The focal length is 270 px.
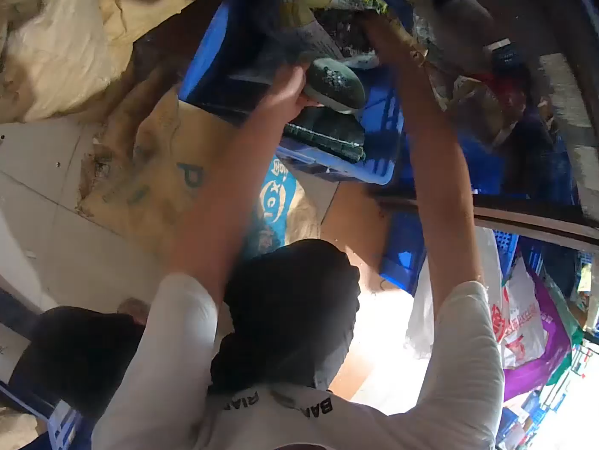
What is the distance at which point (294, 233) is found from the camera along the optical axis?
560 millimetres

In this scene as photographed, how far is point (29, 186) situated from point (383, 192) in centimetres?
108.4

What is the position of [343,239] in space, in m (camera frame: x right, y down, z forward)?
(0.127, 0.040, 0.746)

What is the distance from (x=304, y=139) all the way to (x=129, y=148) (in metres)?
0.363

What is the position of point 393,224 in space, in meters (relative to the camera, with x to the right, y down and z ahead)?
(0.289, -0.002, 0.774)

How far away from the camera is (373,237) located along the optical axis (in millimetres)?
764

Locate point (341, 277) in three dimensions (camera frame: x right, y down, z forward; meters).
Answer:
(0.057, 0.068, 0.341)

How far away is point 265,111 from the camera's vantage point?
36.2 cm

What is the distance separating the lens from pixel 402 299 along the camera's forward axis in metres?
1.202

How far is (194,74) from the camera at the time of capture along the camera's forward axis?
1.202 feet

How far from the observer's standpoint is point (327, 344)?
0.324 metres

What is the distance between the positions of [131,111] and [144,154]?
0.109 metres

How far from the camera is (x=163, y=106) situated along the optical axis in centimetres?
37.7

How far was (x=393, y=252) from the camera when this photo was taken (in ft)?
2.595

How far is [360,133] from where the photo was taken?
479 millimetres

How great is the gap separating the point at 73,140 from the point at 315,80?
62.4cm

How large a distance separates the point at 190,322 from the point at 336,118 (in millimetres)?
417
